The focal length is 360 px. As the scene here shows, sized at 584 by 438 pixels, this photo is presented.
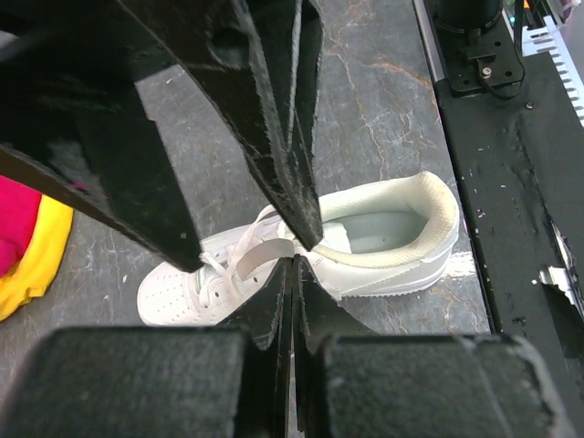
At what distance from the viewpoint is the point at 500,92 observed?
353 mm

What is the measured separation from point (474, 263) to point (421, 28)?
27.8cm

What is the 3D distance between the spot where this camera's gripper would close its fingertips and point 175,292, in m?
0.183

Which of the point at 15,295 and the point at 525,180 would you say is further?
the point at 15,295

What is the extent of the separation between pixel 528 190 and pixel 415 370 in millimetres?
349

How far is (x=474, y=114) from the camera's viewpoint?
0.356 m

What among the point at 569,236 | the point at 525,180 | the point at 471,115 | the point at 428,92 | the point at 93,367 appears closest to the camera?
the point at 93,367

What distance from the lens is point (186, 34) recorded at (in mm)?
68

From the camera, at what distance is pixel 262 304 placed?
95 mm

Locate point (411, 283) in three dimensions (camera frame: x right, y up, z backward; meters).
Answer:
(0.089, -0.049, -0.277)

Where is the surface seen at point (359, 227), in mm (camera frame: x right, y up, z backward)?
(52, -6, -299)

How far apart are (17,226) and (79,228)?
64mm

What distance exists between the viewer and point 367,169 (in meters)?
0.364

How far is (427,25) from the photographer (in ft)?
1.343

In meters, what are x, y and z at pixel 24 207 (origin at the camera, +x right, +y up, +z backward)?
(-0.324, 0.015, -0.420)

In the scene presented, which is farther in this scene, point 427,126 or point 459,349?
point 427,126

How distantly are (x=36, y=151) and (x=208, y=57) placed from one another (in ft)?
0.196

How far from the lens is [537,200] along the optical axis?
0.312 meters

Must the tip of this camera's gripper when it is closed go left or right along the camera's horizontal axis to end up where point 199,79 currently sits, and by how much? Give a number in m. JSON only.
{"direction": "left", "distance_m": 0.020}

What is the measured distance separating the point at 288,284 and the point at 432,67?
1.196 feet

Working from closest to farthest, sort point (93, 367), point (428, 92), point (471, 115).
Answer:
1. point (93, 367)
2. point (471, 115)
3. point (428, 92)

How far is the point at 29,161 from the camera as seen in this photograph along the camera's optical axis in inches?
3.78

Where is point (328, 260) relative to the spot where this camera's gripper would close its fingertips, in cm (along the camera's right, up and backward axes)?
(2.2, -0.7, -8.3)

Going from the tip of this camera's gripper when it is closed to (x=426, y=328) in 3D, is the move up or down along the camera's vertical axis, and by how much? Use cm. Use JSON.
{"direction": "down", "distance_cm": 7.2}

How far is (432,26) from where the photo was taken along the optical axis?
0.404 metres

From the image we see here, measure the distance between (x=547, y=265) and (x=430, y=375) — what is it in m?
0.327

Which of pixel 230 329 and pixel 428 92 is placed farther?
pixel 428 92
